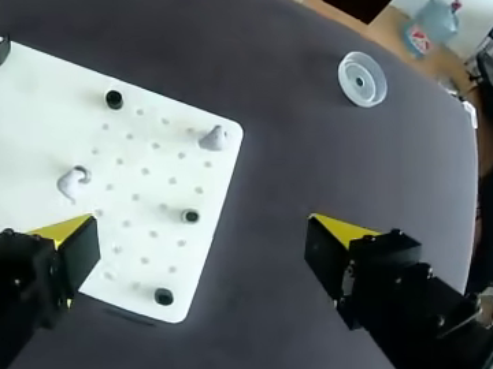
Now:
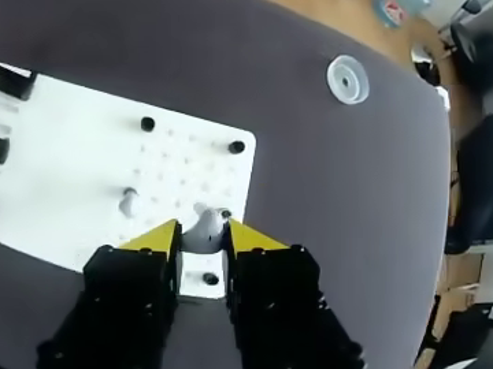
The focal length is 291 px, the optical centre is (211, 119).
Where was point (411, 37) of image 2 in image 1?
[437, 68]
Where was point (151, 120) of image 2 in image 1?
[118, 96]
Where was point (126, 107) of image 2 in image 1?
[96, 80]
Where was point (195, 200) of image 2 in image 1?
[157, 193]
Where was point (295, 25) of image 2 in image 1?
[301, 16]
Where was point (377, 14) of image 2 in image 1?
[403, 43]
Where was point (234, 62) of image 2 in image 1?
[227, 46]
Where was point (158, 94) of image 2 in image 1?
[137, 74]
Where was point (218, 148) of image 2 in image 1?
[194, 136]
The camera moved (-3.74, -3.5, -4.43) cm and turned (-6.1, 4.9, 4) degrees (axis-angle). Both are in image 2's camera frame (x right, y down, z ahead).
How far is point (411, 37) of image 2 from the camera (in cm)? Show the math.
In image 1: (437, 68)
Lens distortion: too large to triangulate
Estimated depth ≈ 165.0 cm
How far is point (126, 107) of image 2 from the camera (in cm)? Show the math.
In image 1: (96, 80)
Lens distortion: too large to triangulate
Estimated depth ≈ 24.8 cm
